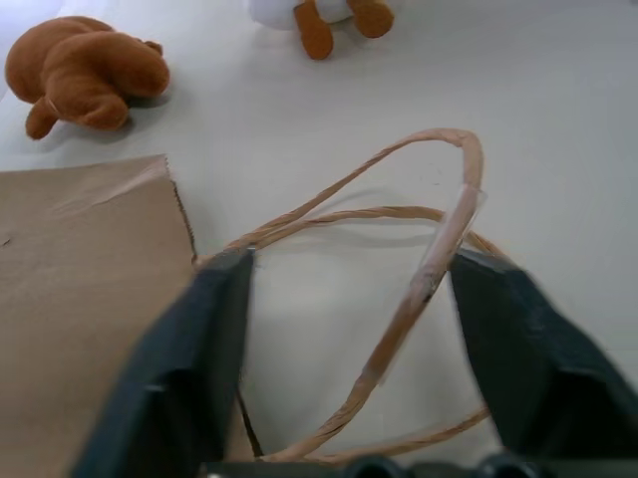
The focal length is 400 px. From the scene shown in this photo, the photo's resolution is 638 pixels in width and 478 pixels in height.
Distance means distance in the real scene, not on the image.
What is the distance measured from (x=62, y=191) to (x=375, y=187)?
122 mm

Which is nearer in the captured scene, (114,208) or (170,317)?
(170,317)

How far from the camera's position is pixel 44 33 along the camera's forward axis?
233 millimetres

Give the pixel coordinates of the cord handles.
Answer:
(420, 279)

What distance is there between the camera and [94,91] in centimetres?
21.4

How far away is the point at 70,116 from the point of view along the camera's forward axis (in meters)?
0.215

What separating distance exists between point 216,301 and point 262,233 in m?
0.087

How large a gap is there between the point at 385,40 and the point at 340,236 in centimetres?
12.5

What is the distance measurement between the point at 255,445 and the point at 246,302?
0.041 metres

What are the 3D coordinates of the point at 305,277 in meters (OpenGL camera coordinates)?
(-0.004, -0.013, -0.142)

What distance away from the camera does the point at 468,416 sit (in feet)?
0.307

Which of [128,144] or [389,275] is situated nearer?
[389,275]

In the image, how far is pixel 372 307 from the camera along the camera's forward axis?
126 mm

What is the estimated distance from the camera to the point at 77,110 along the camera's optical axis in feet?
0.695

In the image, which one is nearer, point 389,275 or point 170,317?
point 170,317

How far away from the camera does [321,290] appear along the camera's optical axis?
0.137 meters

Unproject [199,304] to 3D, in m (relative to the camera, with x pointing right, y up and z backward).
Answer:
(-0.021, -0.011, -0.070)

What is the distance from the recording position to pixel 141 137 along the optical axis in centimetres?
22.3
